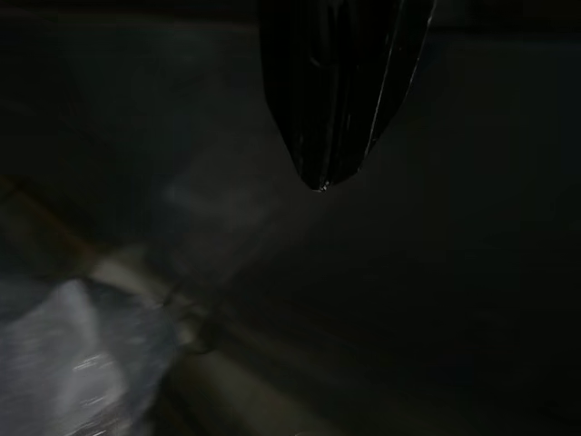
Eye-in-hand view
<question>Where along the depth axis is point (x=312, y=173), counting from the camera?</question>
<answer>3.7 in</answer>
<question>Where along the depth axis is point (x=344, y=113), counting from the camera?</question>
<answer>3.0 in</answer>
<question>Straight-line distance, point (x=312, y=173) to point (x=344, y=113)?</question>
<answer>0.8 in</answer>
